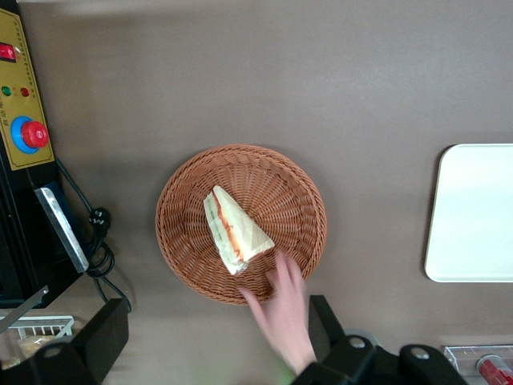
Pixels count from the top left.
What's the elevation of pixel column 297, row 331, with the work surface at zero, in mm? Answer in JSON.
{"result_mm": 157}

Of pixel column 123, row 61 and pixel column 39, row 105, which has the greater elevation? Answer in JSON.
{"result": "pixel column 39, row 105"}

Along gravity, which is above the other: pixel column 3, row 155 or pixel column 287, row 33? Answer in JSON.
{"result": "pixel column 3, row 155"}

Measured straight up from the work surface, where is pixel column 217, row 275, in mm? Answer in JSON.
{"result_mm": 21}

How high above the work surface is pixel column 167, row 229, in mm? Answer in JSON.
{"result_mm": 48}

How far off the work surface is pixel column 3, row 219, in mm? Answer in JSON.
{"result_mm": 148}

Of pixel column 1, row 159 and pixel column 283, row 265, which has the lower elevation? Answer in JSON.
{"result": "pixel column 283, row 265"}

